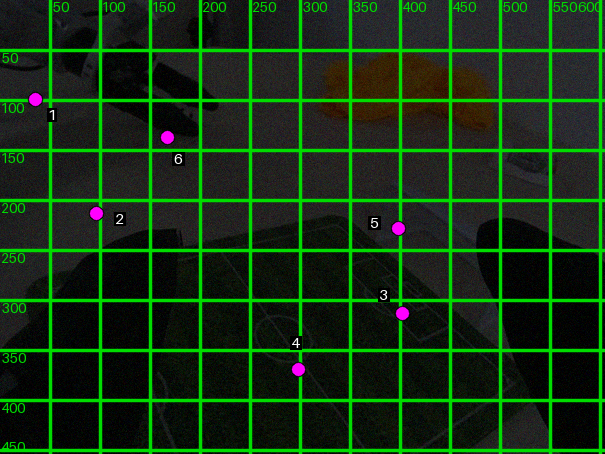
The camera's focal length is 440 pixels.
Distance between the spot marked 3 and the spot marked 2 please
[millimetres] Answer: 234mm
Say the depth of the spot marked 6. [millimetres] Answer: 460mm
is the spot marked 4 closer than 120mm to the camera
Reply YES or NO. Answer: NO
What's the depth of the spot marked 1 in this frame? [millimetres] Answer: 482mm
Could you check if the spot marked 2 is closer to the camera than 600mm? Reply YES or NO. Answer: YES
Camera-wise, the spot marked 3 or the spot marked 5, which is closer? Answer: the spot marked 3
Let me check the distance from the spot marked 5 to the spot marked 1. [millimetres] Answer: 416mm
